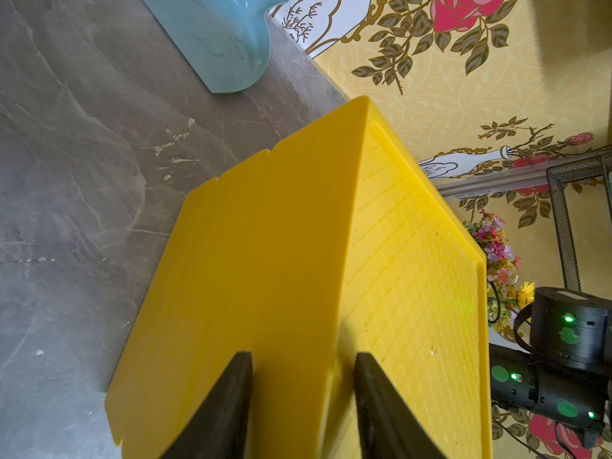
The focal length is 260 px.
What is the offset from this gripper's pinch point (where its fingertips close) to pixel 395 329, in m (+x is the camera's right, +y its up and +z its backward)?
(0.042, 0.007, -0.018)

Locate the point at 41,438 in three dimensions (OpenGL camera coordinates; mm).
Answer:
(-191, -141, -182)

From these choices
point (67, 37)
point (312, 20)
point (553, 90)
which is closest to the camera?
point (67, 37)

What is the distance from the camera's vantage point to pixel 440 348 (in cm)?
14.9

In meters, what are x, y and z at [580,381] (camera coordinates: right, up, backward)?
(0.264, -0.137, -0.260)

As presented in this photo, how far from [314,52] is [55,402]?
0.527 meters

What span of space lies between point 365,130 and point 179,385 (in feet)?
0.495

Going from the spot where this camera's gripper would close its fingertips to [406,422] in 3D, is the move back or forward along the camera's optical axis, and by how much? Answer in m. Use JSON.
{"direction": "back", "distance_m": 0.031}

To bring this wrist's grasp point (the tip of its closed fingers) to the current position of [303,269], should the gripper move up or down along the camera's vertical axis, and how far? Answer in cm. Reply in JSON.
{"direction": "up", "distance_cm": 3.4}

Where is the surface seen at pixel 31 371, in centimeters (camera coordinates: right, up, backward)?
(-19.8, -9.6, -18.0)

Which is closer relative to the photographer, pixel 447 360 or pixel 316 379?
pixel 316 379

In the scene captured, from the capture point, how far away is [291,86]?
39.3cm

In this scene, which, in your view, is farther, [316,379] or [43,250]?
[43,250]

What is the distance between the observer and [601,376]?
254 millimetres

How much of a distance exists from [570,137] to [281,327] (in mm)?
752

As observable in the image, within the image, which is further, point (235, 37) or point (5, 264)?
point (235, 37)

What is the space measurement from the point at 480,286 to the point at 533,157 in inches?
23.71

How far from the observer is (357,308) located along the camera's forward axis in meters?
0.094

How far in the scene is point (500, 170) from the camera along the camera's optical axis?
2.235ft

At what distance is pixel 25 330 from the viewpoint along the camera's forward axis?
7.08 inches

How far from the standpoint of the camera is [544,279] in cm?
61.9

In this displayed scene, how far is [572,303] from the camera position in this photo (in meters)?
0.257

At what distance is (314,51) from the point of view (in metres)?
0.445

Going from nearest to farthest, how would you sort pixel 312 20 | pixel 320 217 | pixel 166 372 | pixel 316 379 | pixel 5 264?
pixel 316 379, pixel 320 217, pixel 166 372, pixel 5 264, pixel 312 20

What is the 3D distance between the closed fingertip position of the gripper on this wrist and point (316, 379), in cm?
1.9

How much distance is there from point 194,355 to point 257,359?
0.055 m

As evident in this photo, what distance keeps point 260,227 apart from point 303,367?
0.227 feet
